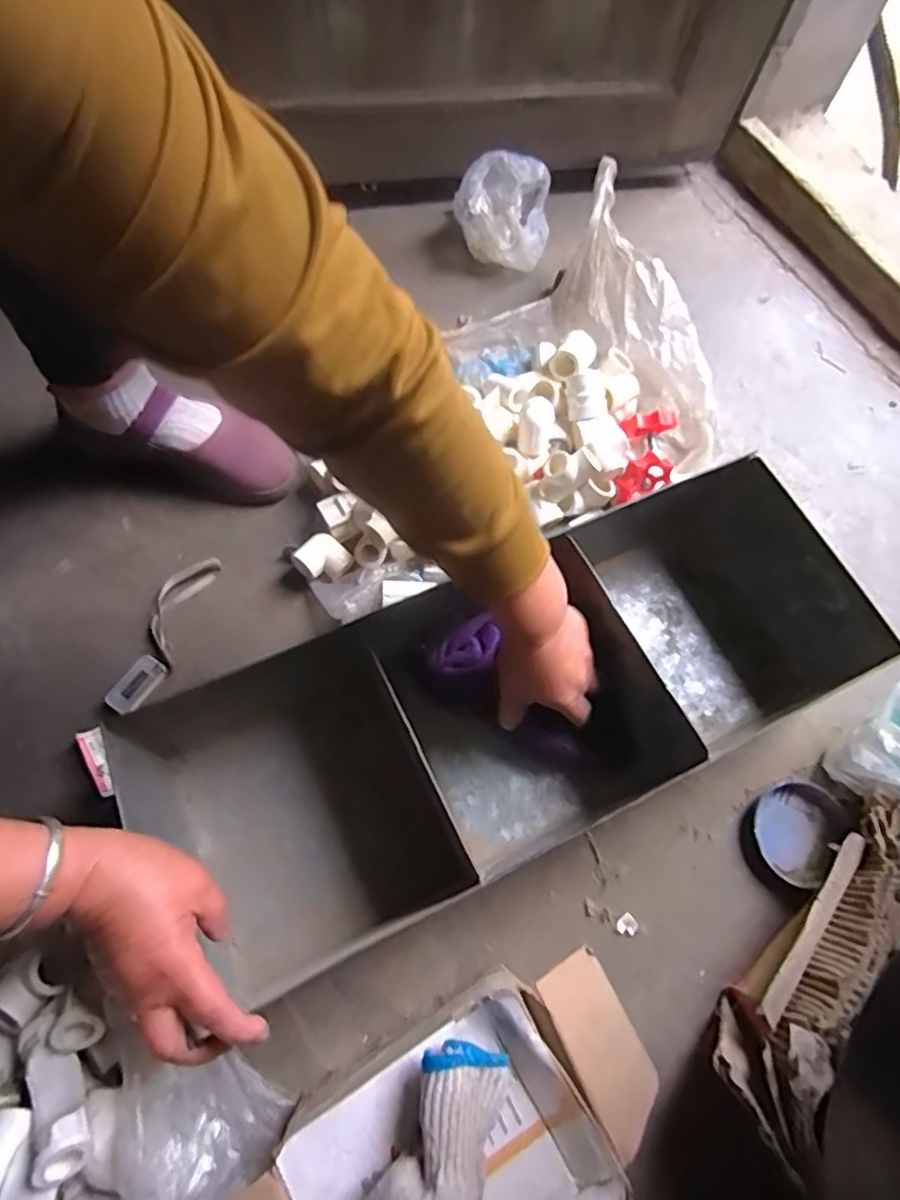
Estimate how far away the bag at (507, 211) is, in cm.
74.3
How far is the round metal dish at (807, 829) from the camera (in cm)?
52.7
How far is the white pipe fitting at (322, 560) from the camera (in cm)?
58.0
